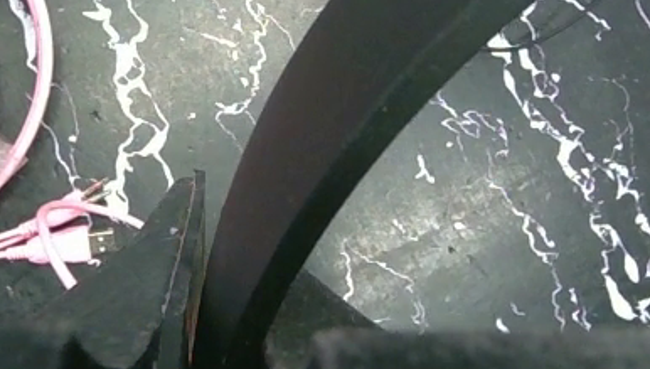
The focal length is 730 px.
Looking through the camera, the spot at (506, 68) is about 40.7 centimeters away.
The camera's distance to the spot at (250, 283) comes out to 7.4 centimeters.
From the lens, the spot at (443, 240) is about 39.9 centimeters away.
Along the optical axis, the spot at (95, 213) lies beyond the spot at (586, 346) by 31.3 centimeters.
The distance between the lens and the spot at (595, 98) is 42.0 centimeters.
